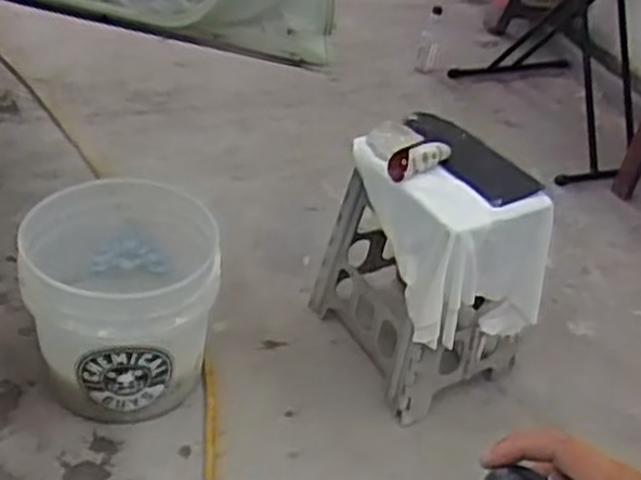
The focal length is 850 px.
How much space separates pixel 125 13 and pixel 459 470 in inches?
46.21

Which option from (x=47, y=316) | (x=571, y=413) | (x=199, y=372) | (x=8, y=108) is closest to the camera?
(x=47, y=316)

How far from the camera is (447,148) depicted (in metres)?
1.416

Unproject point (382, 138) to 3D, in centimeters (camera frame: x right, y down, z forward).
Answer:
(10.7, -17.5, 145.9)

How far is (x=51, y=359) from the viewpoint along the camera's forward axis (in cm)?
137.2

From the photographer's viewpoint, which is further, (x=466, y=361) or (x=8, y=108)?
(x=8, y=108)

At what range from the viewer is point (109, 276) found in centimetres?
158.3

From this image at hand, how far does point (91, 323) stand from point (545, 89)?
175.3 centimetres

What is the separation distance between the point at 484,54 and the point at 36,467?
1.911 meters

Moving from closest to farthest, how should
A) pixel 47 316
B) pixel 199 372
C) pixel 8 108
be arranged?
pixel 47 316
pixel 199 372
pixel 8 108

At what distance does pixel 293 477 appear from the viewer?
1388 millimetres

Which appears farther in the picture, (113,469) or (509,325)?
(509,325)

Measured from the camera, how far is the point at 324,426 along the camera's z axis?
1.468 meters

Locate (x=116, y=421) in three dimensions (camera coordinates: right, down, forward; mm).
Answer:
(-341, 303, 1421)

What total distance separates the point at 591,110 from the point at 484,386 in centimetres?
114.9

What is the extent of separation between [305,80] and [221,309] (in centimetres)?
101.4

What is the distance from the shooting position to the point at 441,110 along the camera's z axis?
104.84 inches

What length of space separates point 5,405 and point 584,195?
57.19 inches

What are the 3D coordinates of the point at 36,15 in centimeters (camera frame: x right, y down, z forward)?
(-82.3, -65.1, 246.6)

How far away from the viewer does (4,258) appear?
5.849ft

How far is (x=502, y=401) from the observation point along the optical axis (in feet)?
5.228

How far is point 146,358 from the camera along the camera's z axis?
1365 millimetres

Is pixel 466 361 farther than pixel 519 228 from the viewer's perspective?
Yes
